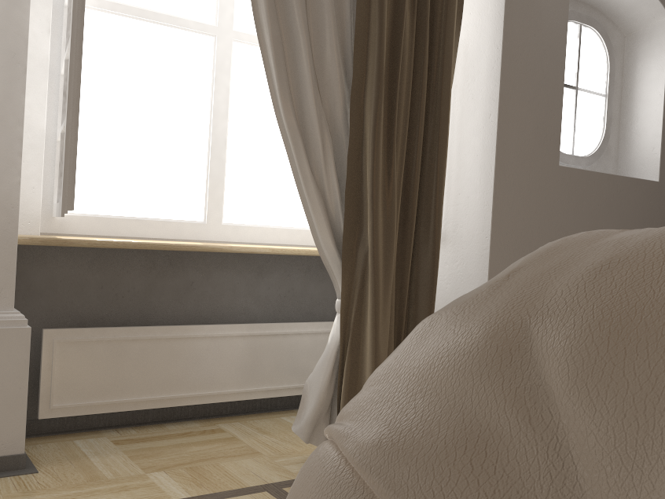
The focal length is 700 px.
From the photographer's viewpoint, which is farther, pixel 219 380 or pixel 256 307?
pixel 256 307

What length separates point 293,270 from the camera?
3446 millimetres

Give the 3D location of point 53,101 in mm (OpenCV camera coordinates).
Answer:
(-1159, -613, 2879)

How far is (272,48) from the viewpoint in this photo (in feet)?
8.18

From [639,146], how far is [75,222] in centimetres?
286

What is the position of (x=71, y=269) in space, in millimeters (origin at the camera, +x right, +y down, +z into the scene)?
(-1068, 80, 2851)

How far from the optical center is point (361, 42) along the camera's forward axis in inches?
104

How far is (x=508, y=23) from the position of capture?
9.61ft

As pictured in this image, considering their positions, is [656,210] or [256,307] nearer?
[256,307]

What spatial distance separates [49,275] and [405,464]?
8.83 ft

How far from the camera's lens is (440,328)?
48 centimetres

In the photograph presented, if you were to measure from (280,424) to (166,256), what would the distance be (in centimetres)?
91

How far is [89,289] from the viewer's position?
9.49 feet

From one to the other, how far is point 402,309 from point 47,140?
162 cm

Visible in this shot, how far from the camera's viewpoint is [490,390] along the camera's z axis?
392 mm

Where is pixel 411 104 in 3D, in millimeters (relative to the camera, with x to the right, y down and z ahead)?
(322, -590, 2839)

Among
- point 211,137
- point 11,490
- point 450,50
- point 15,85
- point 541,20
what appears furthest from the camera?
point 211,137

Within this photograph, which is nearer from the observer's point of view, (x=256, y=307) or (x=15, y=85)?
(x=15, y=85)

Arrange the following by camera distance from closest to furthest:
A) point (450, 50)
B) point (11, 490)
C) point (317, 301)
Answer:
point (11, 490) → point (450, 50) → point (317, 301)

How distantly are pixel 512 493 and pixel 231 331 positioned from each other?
9.38 feet

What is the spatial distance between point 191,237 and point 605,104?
89.6 inches

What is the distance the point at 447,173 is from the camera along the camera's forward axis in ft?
10.4

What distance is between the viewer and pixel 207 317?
10.5 ft
